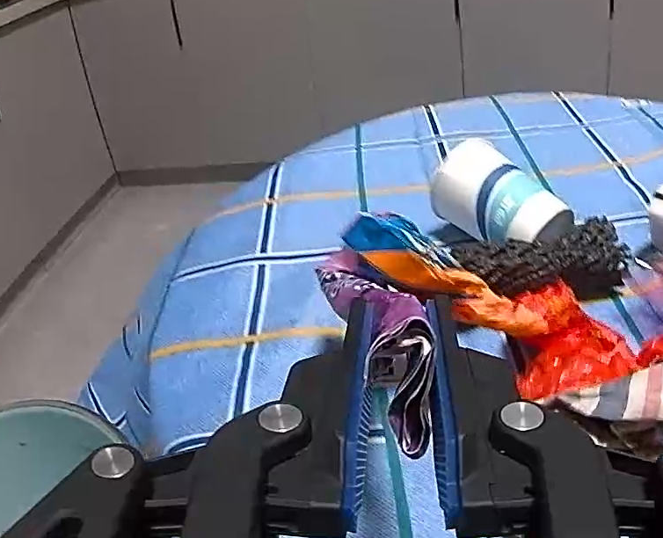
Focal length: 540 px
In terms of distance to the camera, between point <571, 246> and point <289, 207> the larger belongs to point <289, 207>.
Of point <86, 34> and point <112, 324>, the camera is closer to point <112, 324>.
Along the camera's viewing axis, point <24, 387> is 117.5 cm out.
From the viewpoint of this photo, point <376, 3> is 133.2 cm away.
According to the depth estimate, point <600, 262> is 30.4 cm from the camera.
